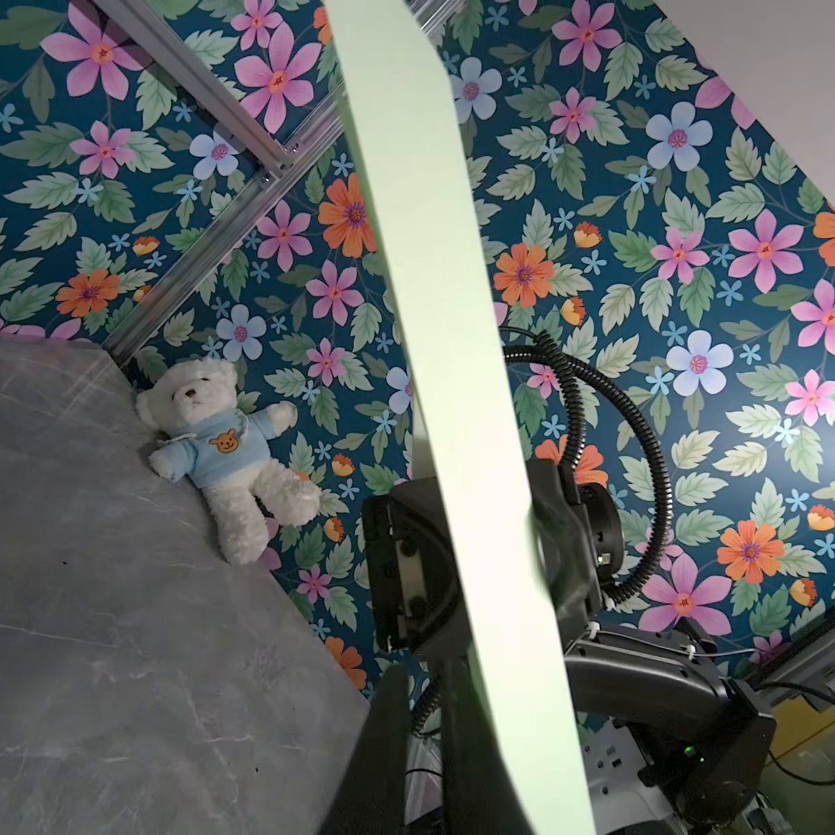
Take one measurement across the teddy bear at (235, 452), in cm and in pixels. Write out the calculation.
Real size ~ 29.7 cm
Opposite edges: (168, 369), (294, 525)
Apparent size = sqrt((294 - 168)**2 + (525 - 369)**2) = 201 px
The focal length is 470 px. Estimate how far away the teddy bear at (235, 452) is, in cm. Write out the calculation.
Distance = focal length * real size / apparent size = 470 * 29.7 / 201 = 69.4 cm
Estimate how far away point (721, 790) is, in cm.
38.0
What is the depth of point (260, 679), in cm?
59.5
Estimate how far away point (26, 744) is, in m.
0.367
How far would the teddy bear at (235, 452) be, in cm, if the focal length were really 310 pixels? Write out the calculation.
Distance = focal length * real size / apparent size = 310 * 29.7 / 201 = 45.8 cm
